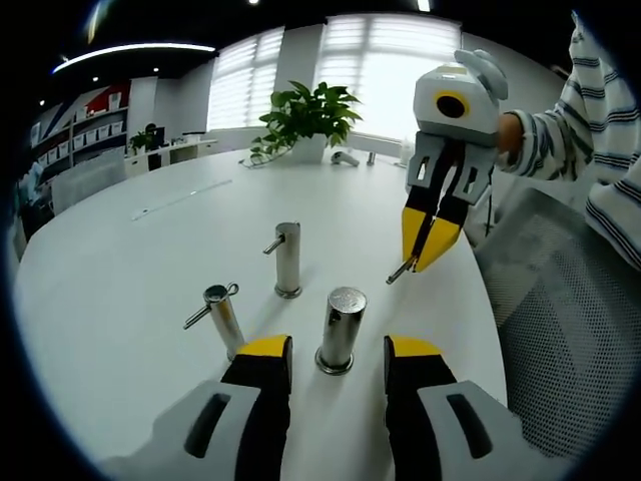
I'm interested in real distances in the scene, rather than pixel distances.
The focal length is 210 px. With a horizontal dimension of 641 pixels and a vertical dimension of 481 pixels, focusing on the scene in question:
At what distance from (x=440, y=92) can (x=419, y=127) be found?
0.06m

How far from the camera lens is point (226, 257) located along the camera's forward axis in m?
0.22

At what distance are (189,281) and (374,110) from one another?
2.52 metres

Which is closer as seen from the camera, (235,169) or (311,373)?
(311,373)

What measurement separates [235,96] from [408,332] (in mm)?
4008

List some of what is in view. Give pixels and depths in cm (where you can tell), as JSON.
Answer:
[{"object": "cotter pin", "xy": [401, 272]}, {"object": "potted plant", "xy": [305, 120], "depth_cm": 71.3}]

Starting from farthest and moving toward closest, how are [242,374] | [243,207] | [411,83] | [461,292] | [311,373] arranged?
[411,83] > [243,207] > [461,292] > [311,373] > [242,374]

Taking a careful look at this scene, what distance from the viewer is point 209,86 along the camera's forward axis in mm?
2738

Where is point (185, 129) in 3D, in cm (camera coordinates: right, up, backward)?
(-334.0, 258.5, -335.9)

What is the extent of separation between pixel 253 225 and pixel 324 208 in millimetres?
139

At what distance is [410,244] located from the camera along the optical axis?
16.2cm

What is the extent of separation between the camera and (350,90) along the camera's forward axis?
2034 mm

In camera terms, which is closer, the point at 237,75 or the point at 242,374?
the point at 242,374

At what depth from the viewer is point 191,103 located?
302.7cm

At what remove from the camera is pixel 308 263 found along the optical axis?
0.769ft

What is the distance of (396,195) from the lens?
0.54 metres

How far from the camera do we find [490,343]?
14.9cm

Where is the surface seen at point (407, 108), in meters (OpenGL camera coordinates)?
(0.803, 1.508, -1.899)
